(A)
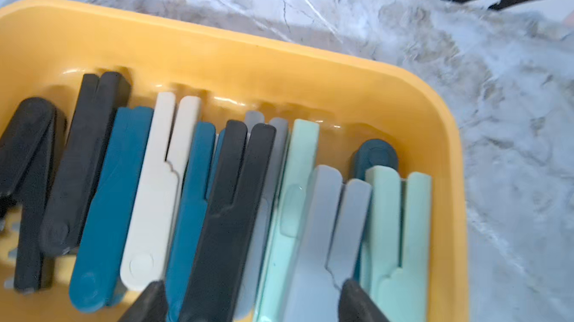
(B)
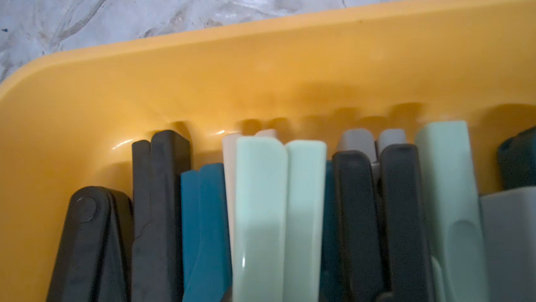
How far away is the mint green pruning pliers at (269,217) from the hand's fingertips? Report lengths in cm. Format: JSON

{"estimate_cm": 5}

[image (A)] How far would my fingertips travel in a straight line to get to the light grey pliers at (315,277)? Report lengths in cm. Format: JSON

{"estimate_cm": 8}

